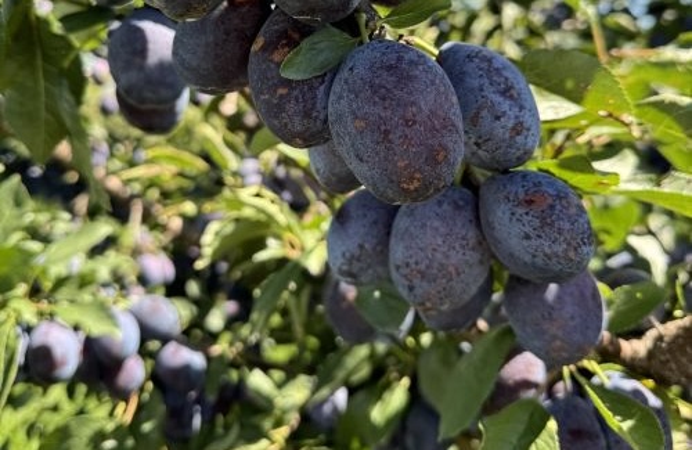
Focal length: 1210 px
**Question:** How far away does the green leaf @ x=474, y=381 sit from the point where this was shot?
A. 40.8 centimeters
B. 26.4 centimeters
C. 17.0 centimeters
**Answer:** A

